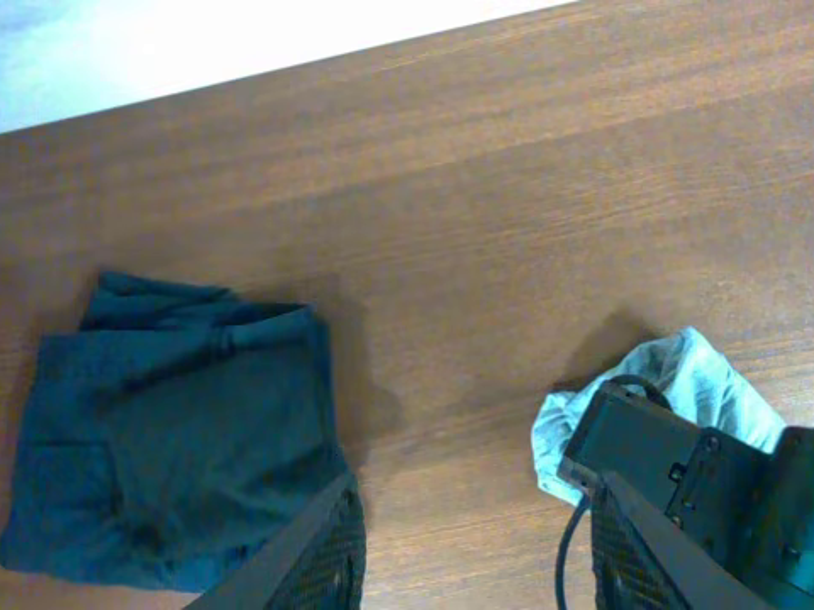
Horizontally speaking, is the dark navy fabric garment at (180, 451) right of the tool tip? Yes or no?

No

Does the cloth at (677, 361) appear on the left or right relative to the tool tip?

Right

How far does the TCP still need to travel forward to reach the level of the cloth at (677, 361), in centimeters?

31.9 cm

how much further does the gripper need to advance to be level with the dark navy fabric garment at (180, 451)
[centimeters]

26.0 cm

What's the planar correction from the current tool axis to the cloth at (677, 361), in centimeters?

Right by 16.2 cm / down by 17.1 cm

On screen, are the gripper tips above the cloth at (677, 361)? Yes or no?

No

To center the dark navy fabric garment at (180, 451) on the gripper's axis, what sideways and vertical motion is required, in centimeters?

Left by 23.4 cm / down by 21.7 cm

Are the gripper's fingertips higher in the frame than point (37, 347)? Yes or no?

No

